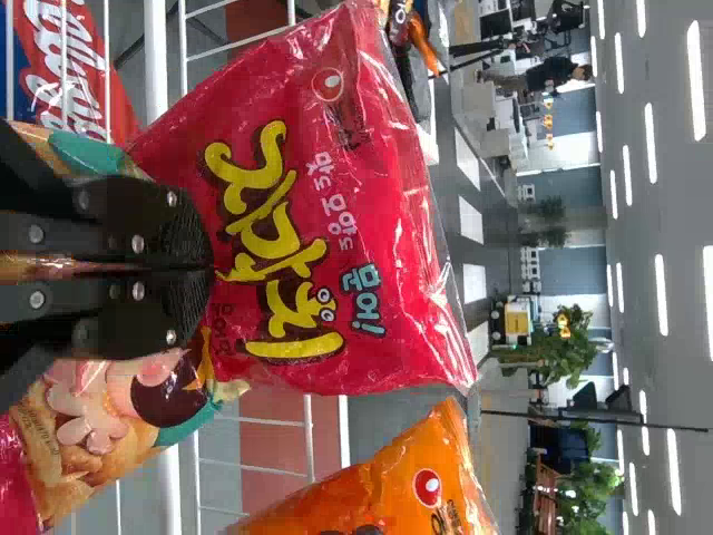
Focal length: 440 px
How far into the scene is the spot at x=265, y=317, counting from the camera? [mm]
164 mm
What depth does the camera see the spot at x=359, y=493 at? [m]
0.19 m
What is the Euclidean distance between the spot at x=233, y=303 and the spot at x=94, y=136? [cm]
15 cm
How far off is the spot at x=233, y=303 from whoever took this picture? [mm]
165 mm
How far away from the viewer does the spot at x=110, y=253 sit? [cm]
12 cm
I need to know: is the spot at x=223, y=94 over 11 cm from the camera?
Yes
